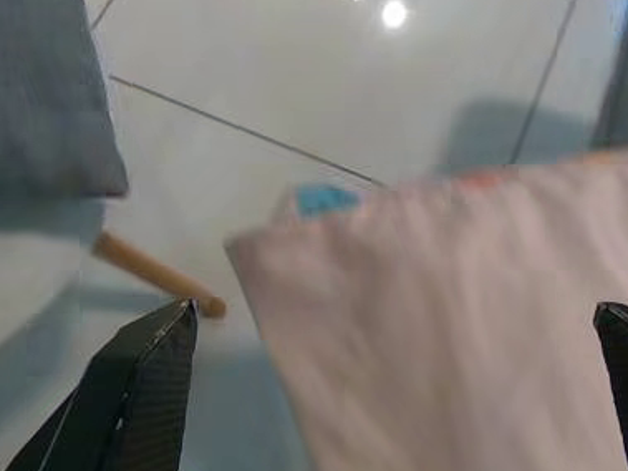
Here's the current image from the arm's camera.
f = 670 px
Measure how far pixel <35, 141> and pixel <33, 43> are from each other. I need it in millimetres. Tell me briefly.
It comes to 46 mm.

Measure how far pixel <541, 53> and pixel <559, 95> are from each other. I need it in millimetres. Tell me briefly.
It comes to 59 mm.

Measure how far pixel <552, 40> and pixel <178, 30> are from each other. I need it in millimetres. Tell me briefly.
It comes to 466 mm.

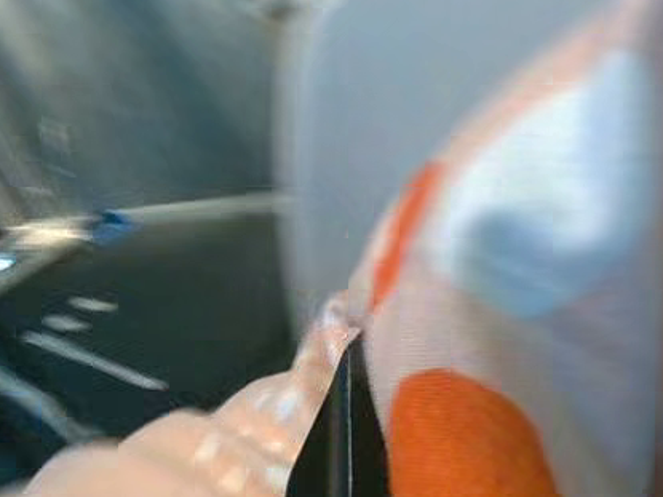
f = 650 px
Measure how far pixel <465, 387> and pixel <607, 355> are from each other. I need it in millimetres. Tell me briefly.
It comes to 14 mm.

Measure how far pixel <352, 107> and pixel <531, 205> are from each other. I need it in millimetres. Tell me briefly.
It comes to 326 mm.

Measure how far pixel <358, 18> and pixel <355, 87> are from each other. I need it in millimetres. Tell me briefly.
It comes to 40 mm.

